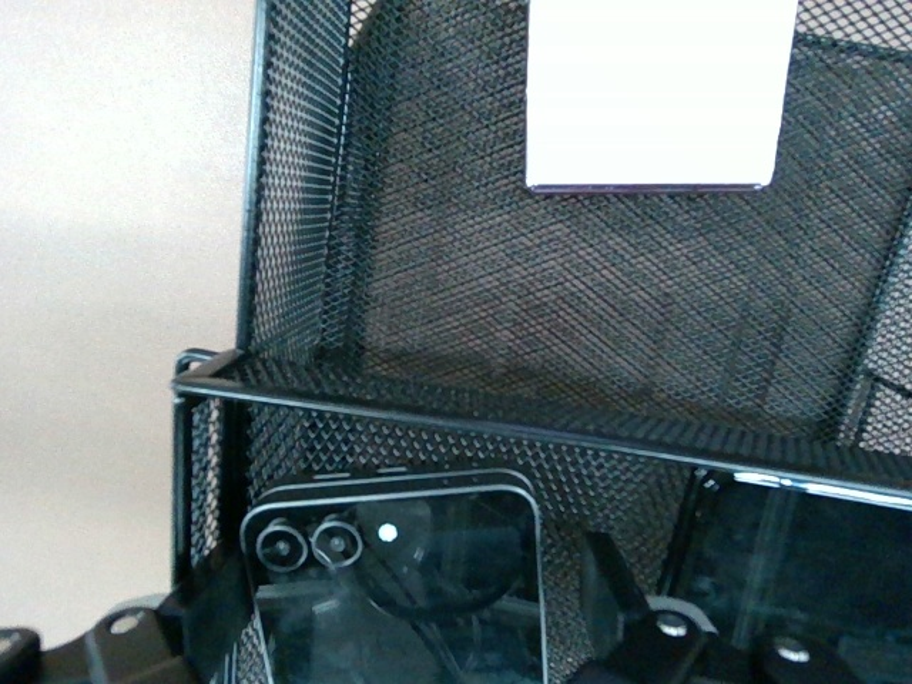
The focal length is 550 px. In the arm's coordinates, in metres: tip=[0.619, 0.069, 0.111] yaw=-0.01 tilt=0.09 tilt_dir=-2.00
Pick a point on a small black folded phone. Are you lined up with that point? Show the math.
Small black folded phone: at (401, 583)
Going straight down, the gripper lands at: (423, 544)
Gap right in the picture ≈ -0.003 m
Gap up in the picture ≈ 0.005 m (measured parallel to the ground, though from here the point appears below the landing spot)
Picture right, in the arm's axes = (cos(yaw), sin(yaw)) = (cos(-0.01), sin(-0.01)) = (1.000, -0.010)
Picture up, in the arm's axes = (-sin(yaw), cos(yaw)) = (0.010, 1.000)
Move = gap right × picture right + gap up × picture up = -0.003 × (1.000, -0.010) + 0.005 × (0.010, 1.000) = (-0.003, 0.005) m
Goal = tip + move = (0.619, 0.069) + (-0.003, 0.005) = (0.616, 0.074) m
Distance to move = √((-0.003)² + 0.005²) = 0.006 m
Lined up (within 0.02 m)? 0.006 < 0.02, so yes
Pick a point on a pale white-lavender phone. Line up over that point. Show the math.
Pale white-lavender phone: at (656, 94)
Going straight down, the gripper lands at: (423, 544)
Gap right in the picture ≈ 0.069 m
Gap up in the picture ≈ 0.131 m
Picture right, in the arm's axes = (cos(yaw), sin(yaw)) = (cos(-0.01), sin(-0.01)) = (1.000, -0.010)
Picture up, in the arm's axes = (-sin(yaw), cos(yaw)) = (0.010, 1.000)
Move = gap right × picture right + gap up × picture up = 0.069 × (1.000, -0.010) + 0.131 × (0.010, 1.000) = (0.070, 0.130) m
Goal = tip + move = (0.619, 0.069) + (0.070, 0.130) = (0.689, 0.199) m
Distance to move = √(0.070² + 0.130²) = 0.148 m
Lined up before the move (within 0.02 m)? 0.148 ≥ 0.02, so no
